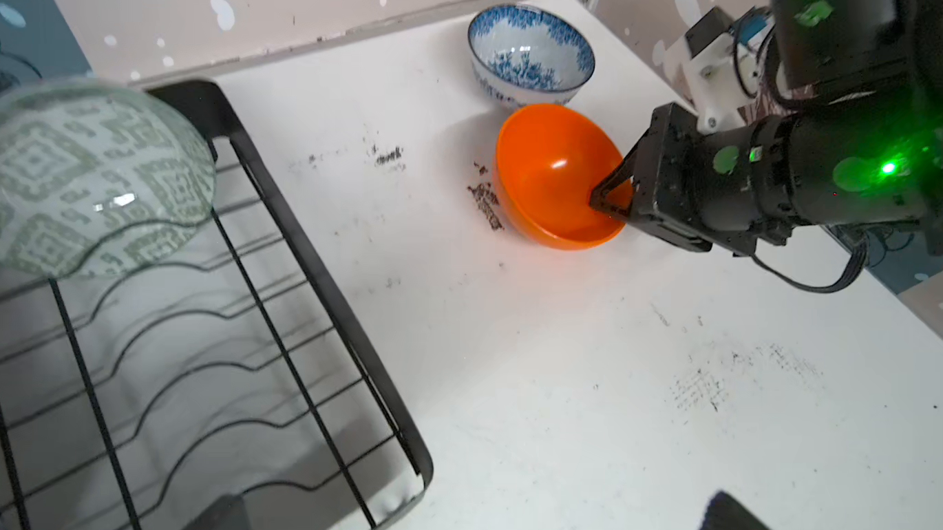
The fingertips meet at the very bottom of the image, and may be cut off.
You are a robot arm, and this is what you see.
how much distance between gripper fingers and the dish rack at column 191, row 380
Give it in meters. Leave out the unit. 0.246
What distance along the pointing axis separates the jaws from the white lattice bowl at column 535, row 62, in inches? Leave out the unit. 17.3
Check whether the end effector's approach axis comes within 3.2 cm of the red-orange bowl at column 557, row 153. No
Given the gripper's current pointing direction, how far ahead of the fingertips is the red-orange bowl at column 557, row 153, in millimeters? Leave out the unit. 319
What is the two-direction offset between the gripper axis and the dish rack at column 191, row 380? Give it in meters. 0.166 to the left / 0.102 down
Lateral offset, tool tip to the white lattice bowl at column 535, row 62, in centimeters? 6.7 to the right
